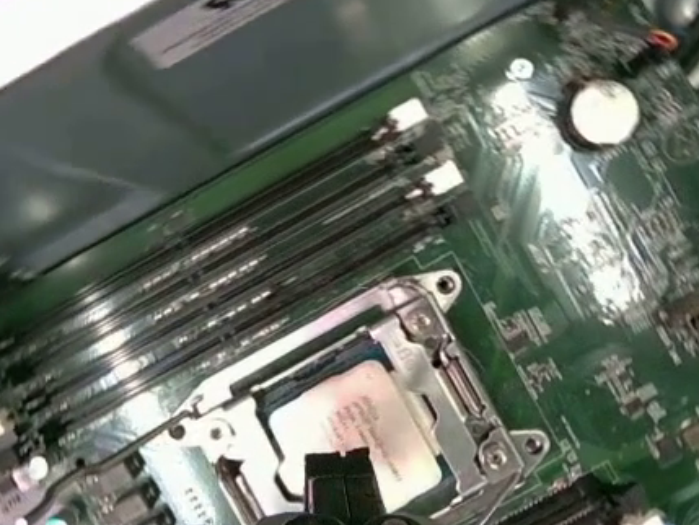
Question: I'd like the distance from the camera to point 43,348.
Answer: 194 millimetres.

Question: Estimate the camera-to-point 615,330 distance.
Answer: I'd say 204 millimetres.

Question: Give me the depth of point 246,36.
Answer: It's roughly 101 millimetres from the lens.

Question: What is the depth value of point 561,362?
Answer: It's 204 millimetres away.

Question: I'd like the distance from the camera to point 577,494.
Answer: Estimated at 202 millimetres.

